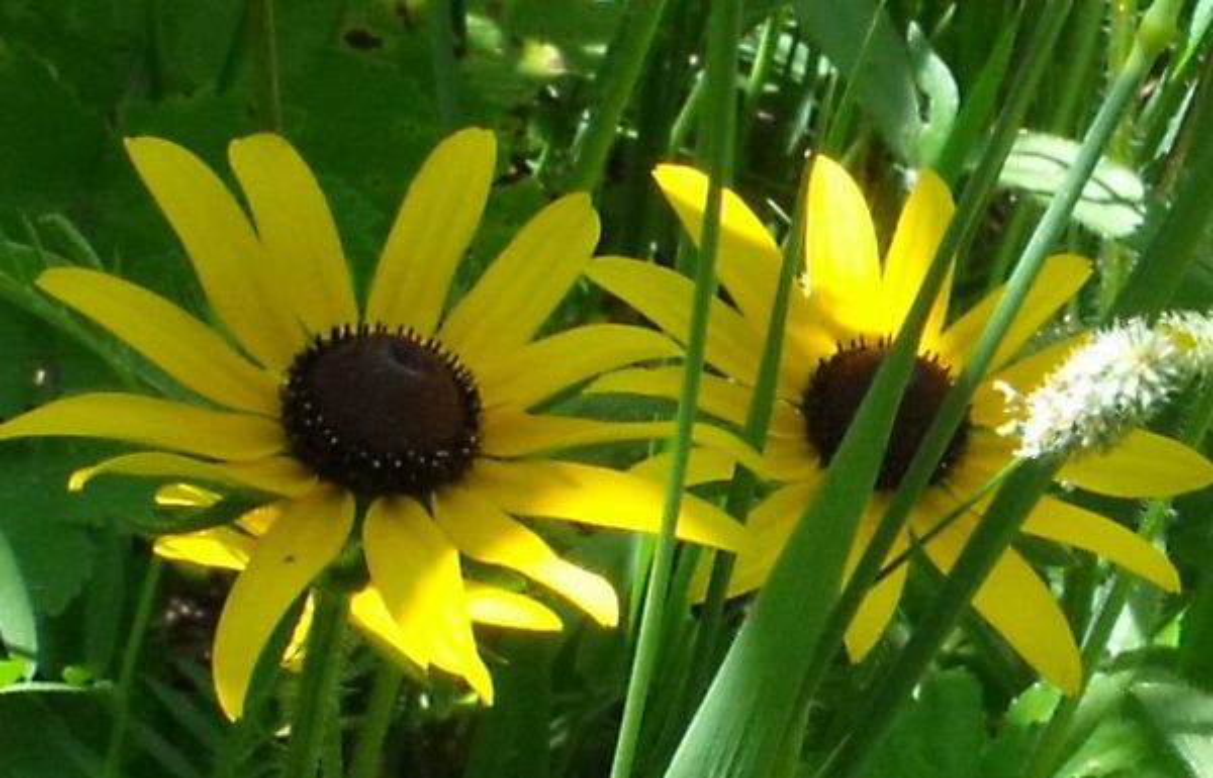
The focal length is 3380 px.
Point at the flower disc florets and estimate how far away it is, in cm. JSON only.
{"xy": [381, 411], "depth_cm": 30.7}
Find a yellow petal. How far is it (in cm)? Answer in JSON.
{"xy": [595, 431], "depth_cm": 29.5}
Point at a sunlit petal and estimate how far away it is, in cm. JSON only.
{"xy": [599, 500], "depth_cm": 28.7}
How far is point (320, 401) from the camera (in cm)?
30.6
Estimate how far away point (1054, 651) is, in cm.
31.0
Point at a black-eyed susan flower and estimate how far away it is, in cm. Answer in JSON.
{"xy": [844, 376], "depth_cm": 32.6}
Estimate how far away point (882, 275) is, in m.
0.350
